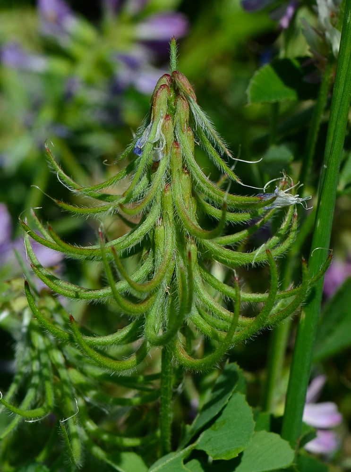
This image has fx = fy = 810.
Seen from the camera, the hairy stem located at (166,400) lies at a depth of 12 cm.
Of the green leaf located at (218,396) and the purple flower located at (321,418), the one in front from the camera's view is the green leaf.
A string stretched from the hairy stem located at (166,400) to the green leaf located at (218,396) would measure 1 cm.
